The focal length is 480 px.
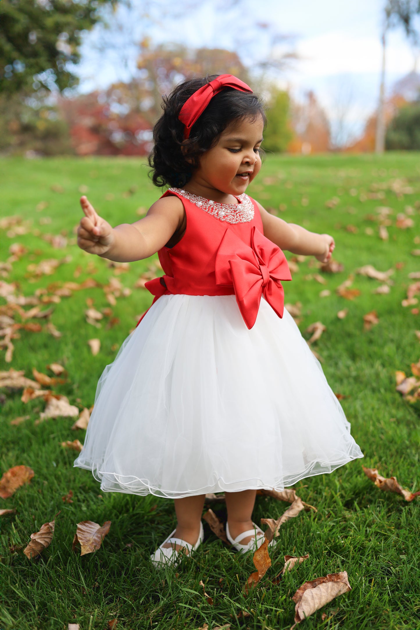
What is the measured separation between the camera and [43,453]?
97.3 inches

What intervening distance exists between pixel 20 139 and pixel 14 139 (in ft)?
3.24

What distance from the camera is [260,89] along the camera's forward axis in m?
27.4

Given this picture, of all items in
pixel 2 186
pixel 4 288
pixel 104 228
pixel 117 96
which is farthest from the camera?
pixel 117 96

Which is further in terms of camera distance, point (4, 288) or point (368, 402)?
point (4, 288)

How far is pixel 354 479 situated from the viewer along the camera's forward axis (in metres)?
2.24

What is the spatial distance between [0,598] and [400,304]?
3559 mm

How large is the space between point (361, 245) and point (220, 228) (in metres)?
4.36

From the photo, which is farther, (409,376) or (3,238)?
(3,238)

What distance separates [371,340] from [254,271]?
211cm

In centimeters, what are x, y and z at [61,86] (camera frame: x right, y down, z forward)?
(-183, -281, 591)

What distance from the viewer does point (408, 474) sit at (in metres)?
2.26

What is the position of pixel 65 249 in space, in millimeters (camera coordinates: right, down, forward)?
(-1852, -838, 6184)

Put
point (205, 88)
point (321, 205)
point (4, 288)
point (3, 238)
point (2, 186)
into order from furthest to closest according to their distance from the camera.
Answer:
point (2, 186) > point (321, 205) > point (3, 238) > point (4, 288) > point (205, 88)

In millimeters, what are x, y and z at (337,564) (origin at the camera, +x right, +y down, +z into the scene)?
(472, 920, 1776)

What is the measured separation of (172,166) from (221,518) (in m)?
1.57

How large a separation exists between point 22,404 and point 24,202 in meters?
6.85

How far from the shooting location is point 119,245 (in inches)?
61.7

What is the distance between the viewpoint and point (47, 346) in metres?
3.76

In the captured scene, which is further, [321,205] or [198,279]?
[321,205]

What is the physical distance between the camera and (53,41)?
5.66 m

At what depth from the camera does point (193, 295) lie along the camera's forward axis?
6.13 ft

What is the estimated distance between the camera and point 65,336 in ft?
12.6
